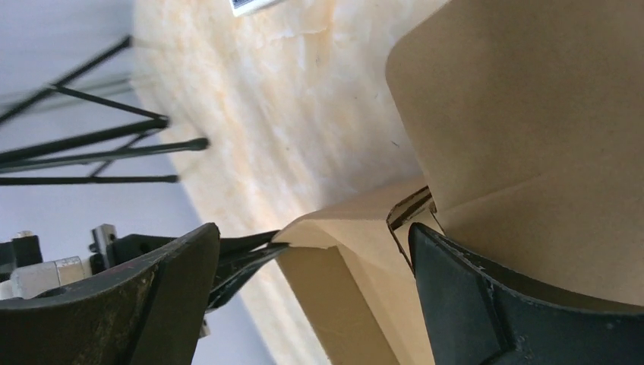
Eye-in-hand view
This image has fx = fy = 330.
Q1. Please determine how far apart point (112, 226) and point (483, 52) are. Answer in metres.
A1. Point (112, 226) and point (483, 52) are 0.229 m apart.

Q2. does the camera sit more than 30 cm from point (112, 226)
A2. No

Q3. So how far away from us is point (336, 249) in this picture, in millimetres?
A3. Along the camera's viewing axis, point (336, 249) is 315 mm out.

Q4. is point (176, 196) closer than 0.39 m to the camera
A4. No

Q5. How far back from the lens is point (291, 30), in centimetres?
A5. In this image, the depth of point (291, 30) is roughly 24.3 cm.

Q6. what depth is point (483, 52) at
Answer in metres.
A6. The distance between the lens and point (483, 52) is 0.107 m.

